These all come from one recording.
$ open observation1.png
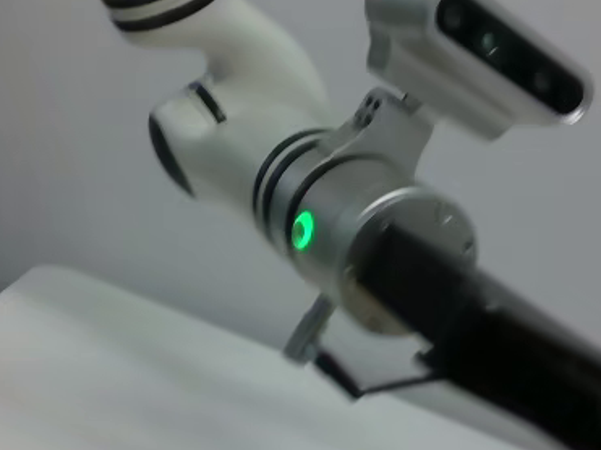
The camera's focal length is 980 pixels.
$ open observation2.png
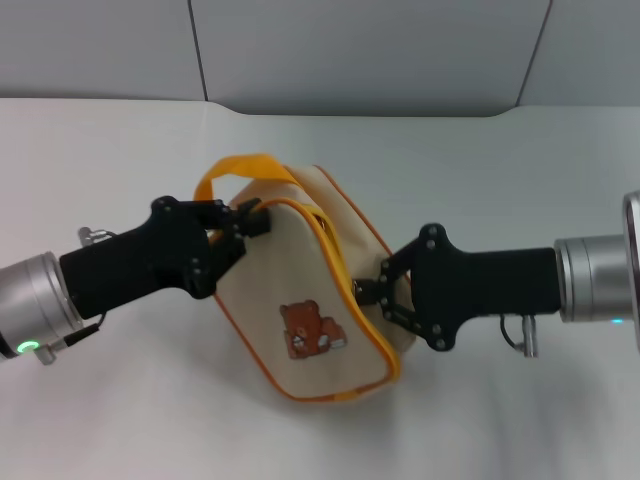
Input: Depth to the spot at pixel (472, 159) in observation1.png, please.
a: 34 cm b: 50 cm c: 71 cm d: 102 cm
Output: c
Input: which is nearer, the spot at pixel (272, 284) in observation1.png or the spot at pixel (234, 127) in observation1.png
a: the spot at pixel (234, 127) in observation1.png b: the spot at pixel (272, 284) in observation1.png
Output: a
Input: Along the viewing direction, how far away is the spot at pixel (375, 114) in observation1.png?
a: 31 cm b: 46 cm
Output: a
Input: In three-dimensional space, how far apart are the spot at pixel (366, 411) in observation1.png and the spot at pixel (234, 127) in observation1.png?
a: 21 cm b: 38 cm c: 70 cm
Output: b
